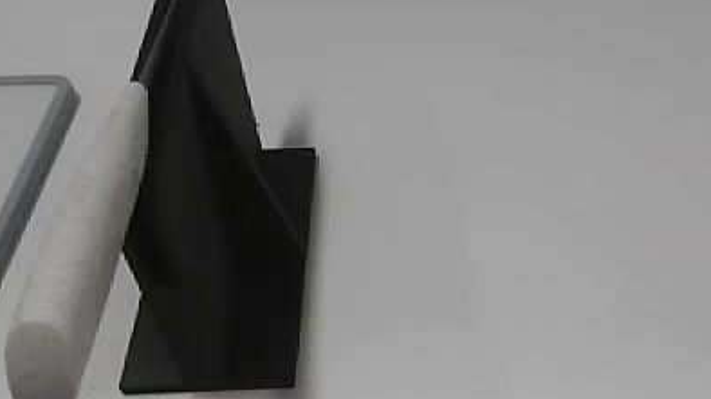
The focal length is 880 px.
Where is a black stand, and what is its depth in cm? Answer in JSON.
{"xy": [219, 230], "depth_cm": 38.6}
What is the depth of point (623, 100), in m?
0.510
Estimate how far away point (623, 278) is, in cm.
42.7
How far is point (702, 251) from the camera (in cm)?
43.5
